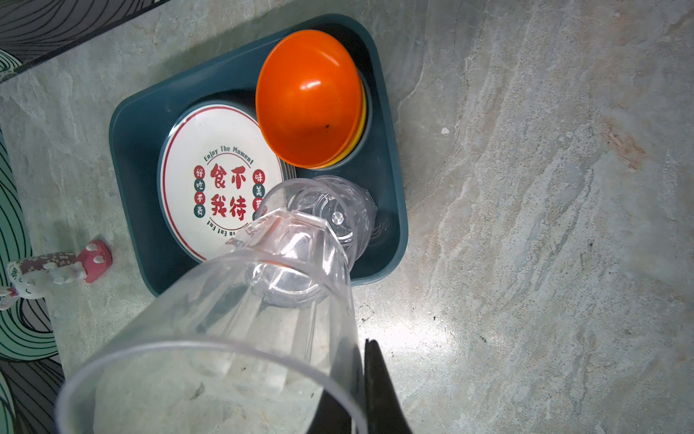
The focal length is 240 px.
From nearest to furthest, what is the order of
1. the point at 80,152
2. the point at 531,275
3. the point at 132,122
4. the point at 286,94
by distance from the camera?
the point at 286,94, the point at 531,275, the point at 132,122, the point at 80,152

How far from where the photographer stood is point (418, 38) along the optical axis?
277 millimetres

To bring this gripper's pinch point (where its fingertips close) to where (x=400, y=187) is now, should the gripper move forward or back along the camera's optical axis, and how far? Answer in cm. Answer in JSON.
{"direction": "forward", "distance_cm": 13.4}

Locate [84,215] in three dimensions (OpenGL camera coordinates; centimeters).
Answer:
(-49.1, -0.2, -43.8)

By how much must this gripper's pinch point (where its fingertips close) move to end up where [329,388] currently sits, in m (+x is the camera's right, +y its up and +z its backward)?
(-0.007, 0.005, 0.026)

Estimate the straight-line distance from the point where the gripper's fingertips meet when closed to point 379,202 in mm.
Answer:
219

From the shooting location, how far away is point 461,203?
28.4 centimetres

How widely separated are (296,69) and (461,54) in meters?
0.180

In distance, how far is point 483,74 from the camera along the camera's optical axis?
0.265 meters

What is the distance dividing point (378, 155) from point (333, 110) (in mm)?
72

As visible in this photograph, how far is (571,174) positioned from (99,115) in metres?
0.679

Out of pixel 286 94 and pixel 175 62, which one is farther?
pixel 175 62

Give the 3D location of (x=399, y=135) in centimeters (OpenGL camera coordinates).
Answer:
(5.1, 8.8, -29.3)

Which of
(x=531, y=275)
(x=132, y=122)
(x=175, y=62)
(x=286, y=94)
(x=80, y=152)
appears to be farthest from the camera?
(x=80, y=152)

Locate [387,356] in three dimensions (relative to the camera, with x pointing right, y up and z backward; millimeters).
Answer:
(41, -179, -327)

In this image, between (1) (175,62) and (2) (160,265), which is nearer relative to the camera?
(2) (160,265)

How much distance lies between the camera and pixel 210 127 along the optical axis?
314mm

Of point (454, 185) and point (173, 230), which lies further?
point (173, 230)

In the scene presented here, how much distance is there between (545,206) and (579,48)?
150mm

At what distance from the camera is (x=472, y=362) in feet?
0.987

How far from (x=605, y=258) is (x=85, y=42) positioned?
2.557 feet

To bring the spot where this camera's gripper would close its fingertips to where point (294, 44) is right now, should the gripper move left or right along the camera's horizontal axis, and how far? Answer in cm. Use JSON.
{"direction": "left", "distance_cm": 5.7}

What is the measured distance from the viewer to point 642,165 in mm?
240

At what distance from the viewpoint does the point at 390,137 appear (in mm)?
226

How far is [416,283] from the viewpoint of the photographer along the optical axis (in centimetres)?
30.7

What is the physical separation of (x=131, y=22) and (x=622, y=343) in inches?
29.68

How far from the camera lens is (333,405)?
63 millimetres
